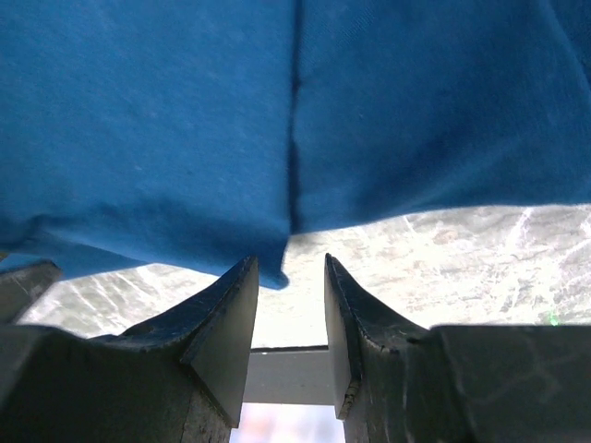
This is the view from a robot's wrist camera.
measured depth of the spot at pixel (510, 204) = 14 cm
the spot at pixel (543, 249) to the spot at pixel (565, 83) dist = 9 cm
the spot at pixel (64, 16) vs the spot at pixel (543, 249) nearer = The spot at pixel (64, 16)
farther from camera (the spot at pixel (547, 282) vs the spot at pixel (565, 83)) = The spot at pixel (547, 282)
